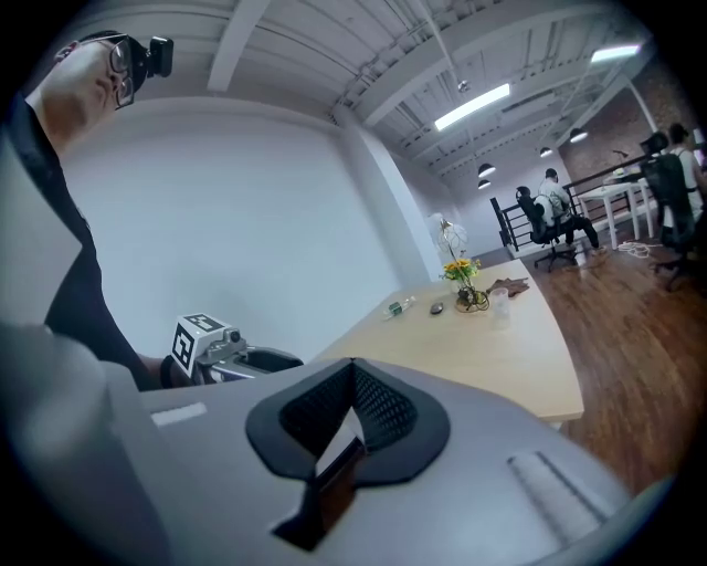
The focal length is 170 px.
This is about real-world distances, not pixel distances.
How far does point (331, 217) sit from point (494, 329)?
1.215m

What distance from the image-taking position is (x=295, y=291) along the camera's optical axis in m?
0.916

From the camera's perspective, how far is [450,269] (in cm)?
82.7

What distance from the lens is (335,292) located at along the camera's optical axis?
1.093m

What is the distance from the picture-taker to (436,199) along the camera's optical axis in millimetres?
3731

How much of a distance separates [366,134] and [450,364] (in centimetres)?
227.2

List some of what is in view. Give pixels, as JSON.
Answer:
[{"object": "clear cup", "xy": [499, 306]}]

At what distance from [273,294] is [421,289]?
1009mm

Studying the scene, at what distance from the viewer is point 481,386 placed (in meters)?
0.291

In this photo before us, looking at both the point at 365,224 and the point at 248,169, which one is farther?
the point at 365,224

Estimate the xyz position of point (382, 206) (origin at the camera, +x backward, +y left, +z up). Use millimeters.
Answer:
(-1597, -288, 740)

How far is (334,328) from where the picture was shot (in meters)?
1.009

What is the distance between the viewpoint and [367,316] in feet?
3.851

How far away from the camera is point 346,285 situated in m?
1.170

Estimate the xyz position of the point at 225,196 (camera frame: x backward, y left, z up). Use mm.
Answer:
(-743, 722, 467)

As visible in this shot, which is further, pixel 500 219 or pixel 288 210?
pixel 500 219

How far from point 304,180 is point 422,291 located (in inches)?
48.01

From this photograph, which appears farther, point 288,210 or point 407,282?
point 407,282
